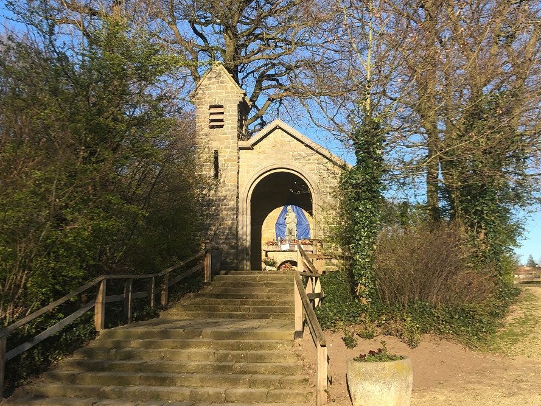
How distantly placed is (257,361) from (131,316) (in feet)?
10.8

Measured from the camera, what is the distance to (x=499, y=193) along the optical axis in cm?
1300

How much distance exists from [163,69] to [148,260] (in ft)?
13.9

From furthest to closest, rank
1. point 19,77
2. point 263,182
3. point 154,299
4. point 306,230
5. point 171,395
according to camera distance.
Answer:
point 306,230, point 263,182, point 154,299, point 19,77, point 171,395

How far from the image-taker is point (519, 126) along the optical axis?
42.6 ft

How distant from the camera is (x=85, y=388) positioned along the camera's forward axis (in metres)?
6.55

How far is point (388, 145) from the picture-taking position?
1192 cm

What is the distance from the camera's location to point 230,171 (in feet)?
50.2

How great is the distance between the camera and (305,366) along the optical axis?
6793 mm

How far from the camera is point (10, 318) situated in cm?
691

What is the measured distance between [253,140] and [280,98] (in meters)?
7.67

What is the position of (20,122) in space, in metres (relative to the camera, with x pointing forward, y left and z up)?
(7.22, 3.74, 1.21)

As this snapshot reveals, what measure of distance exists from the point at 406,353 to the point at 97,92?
288 inches

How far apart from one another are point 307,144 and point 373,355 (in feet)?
30.7

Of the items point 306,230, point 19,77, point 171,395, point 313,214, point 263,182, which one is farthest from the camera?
point 306,230

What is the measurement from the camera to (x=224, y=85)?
1583cm

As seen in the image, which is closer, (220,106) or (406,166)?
(406,166)

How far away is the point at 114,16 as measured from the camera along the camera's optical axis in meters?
9.77

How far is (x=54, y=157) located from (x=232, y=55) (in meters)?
14.5

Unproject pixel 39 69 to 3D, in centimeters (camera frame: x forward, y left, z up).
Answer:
(882, 422, 244)

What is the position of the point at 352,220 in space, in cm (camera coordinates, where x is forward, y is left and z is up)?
(1162, -196, -42)

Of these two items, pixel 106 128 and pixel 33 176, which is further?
pixel 106 128

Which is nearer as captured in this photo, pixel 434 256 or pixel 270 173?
pixel 434 256
